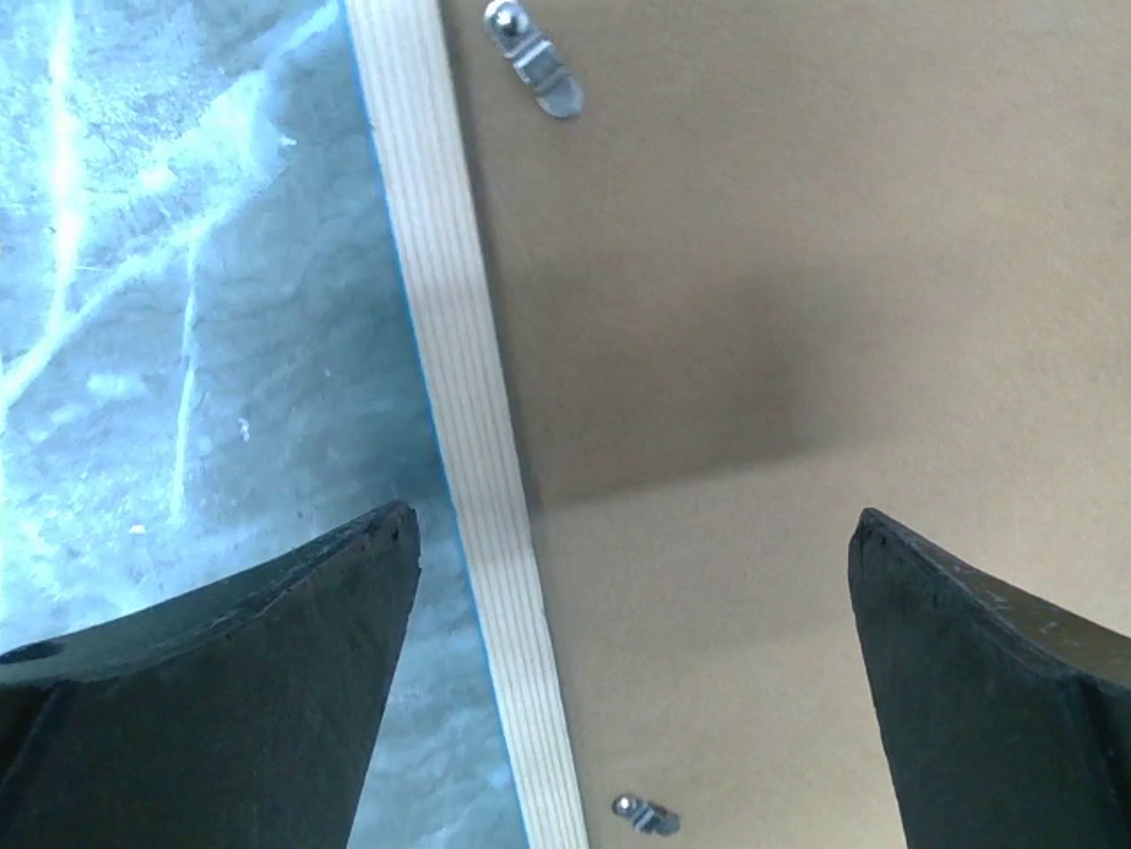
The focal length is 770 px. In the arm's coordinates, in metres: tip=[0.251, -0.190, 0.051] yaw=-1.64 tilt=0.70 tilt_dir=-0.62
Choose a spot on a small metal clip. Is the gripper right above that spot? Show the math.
Small metal clip: pixel (527, 48)
Where the gripper would land: (586, 469)
Error right in the picture ~ -0.011 m
Error up in the picture ~ 0.086 m
Picture right, in the arm's axes = (cos(yaw), sin(yaw)) = (cos(-1.64), sin(-1.64)) = (-0.069, -0.998)
Picture up, in the arm's axes = (-sin(yaw), cos(yaw)) = (0.998, -0.069)
Move = error right * picture right + error up * picture up = -0.011 * (-0.069, -0.998) + 0.086 * (0.998, -0.069) = (0.087, 0.005) m
Target = tip + move = (0.251, -0.190) + (0.087, 0.005) = (0.338, -0.185) m
Length of the move = sqrt(0.087**2 + 0.005**2) = 0.087 m
Lined up (within 0.02 m)? 0.087 >= 0.02, so no
